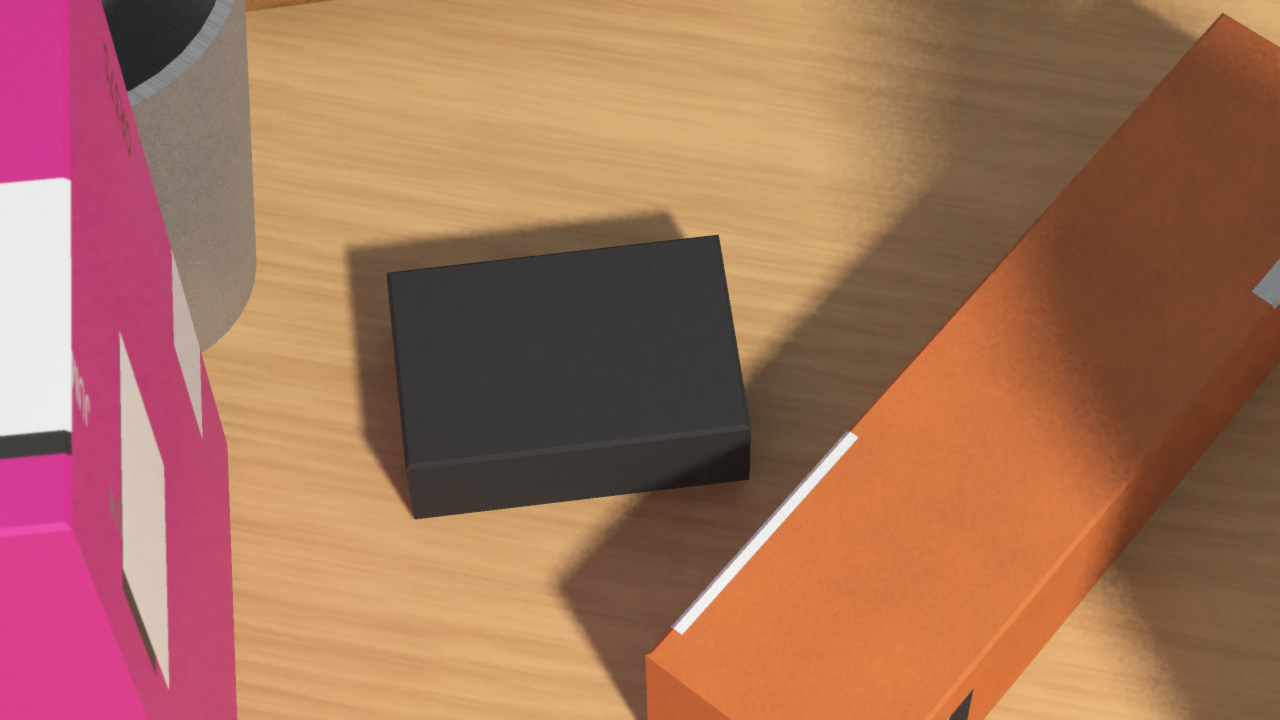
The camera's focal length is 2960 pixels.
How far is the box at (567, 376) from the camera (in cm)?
55.4
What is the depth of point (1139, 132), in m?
0.554
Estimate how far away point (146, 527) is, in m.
0.439
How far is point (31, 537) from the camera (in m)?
0.370
